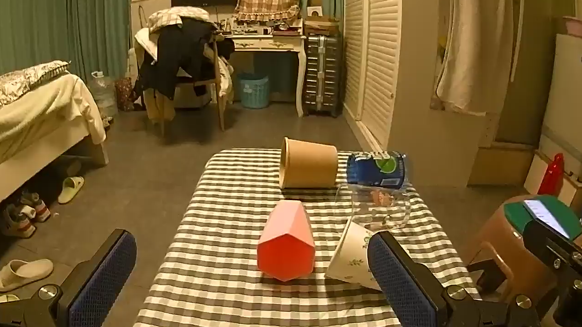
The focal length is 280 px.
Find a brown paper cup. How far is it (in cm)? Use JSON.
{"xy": [306, 164], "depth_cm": 44.4}
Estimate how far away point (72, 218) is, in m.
1.146
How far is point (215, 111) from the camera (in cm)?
257.2
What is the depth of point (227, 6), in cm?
251.4
